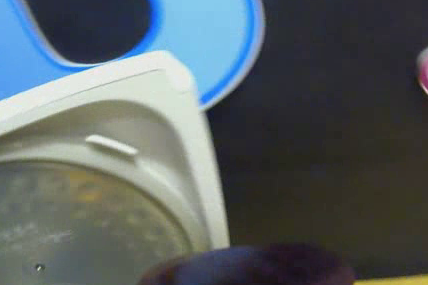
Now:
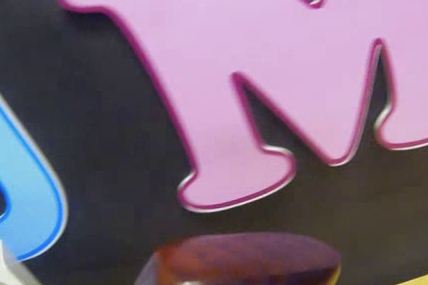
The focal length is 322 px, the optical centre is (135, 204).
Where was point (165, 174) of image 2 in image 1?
[402, 36]
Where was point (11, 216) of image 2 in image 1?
[154, 43]
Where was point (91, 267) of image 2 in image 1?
[241, 168]
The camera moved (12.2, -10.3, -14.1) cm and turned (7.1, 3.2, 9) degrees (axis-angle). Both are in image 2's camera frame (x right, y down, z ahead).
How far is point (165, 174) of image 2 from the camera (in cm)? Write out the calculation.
In image 1: (402, 36)
Lens distortion: too large to triangulate
Depth: about 29.2 cm
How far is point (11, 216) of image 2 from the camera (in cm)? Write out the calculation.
In image 1: (154, 43)
Lens distortion: too large to triangulate
Depth: about 33.8 cm
